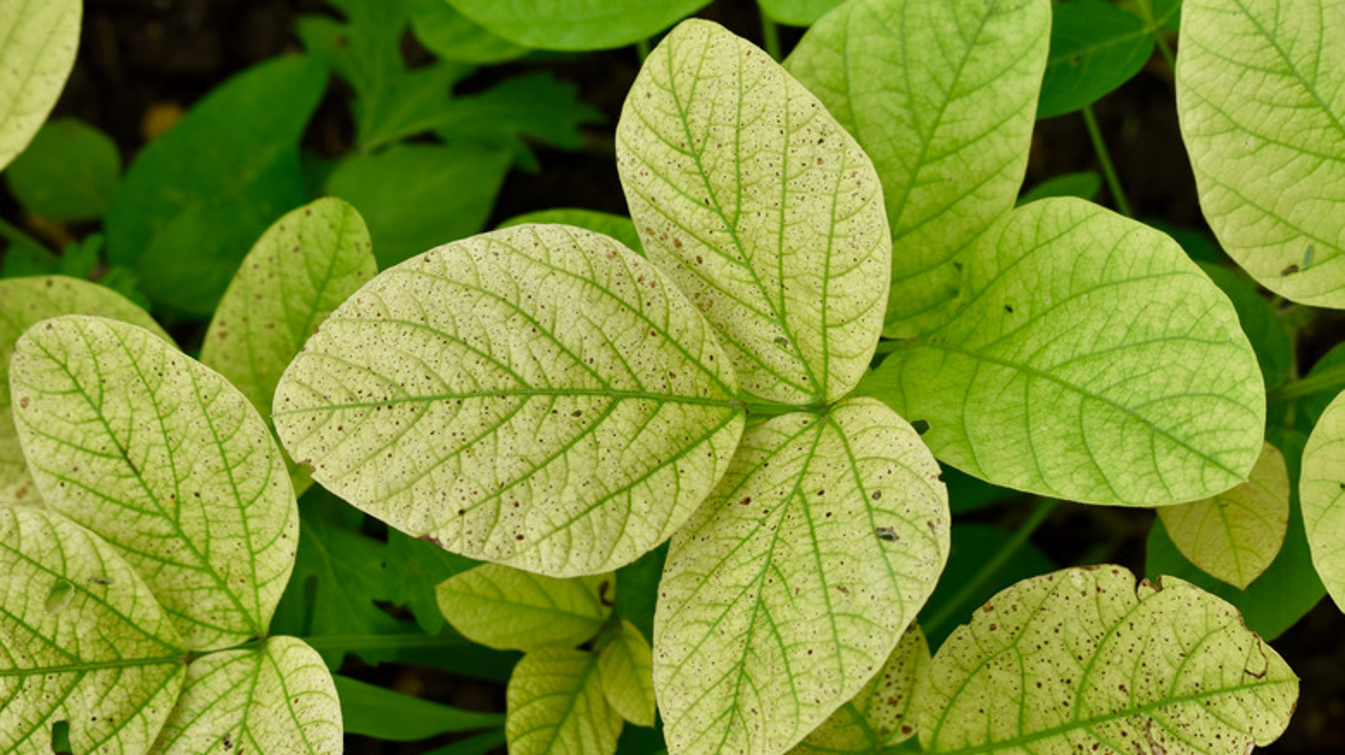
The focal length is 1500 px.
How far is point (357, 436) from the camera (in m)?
0.292
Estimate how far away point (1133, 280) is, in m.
0.309
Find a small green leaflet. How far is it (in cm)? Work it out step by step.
Location: (519, 402)
Endpoints: (281, 385), (740, 416)
Apparent size = sqrt((740 - 281)^2 + (416 - 385)^2) = 460 px
Real size: about 9.2 cm
Distance from the camera = focal length * real size / apparent size = 1500 * 9.2 / 460 = 30.0 cm
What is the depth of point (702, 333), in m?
0.313
